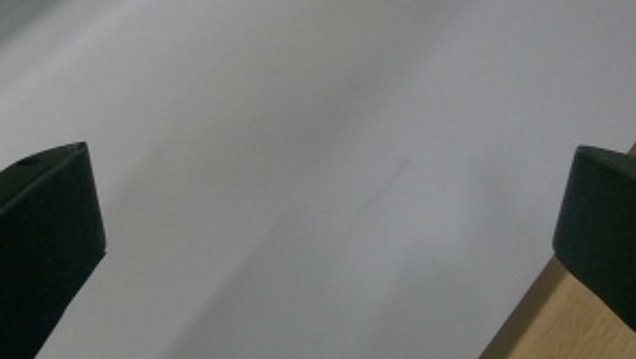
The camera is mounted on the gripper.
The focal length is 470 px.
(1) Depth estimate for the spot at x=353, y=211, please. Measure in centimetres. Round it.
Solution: It's 13 cm away.
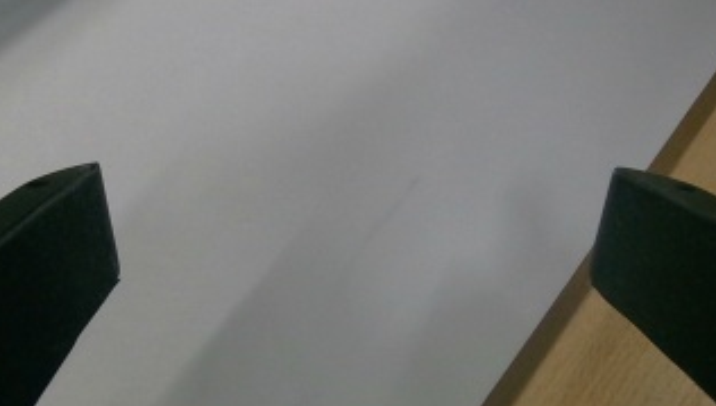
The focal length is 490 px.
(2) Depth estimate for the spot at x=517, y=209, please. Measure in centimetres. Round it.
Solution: It's 13 cm away.
